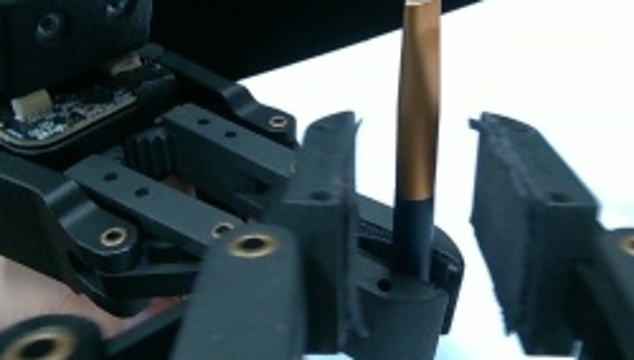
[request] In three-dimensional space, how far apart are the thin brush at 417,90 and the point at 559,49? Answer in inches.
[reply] 14.9 inches
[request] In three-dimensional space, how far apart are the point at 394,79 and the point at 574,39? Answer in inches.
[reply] 6.0 inches
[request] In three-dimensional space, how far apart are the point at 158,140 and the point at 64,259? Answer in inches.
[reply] 1.6 inches
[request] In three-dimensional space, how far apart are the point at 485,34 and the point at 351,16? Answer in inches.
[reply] 28.9 inches
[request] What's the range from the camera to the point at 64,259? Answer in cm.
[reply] 12.7 centimetres
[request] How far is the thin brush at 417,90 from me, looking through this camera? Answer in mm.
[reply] 91 millimetres
